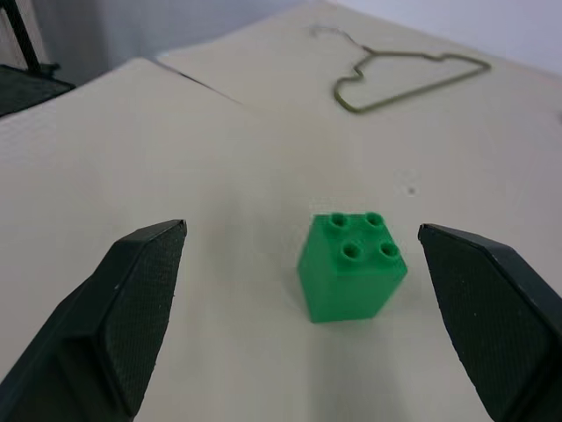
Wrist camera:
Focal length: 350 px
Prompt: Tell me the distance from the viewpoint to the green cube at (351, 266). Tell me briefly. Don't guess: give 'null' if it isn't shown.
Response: Looks like 135 mm.

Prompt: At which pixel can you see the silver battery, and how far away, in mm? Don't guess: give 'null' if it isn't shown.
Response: null

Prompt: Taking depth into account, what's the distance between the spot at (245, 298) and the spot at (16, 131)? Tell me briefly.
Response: roughly 192 mm

